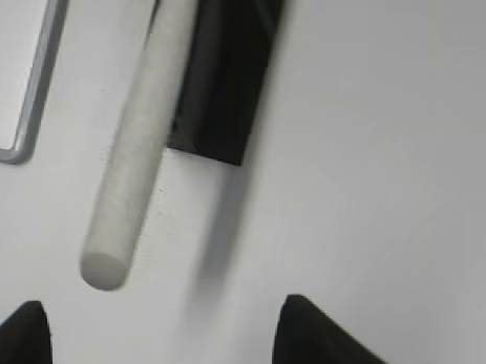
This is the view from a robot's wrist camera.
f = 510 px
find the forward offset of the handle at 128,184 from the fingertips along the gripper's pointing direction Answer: about 74 millimetres
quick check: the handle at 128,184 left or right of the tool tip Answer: left
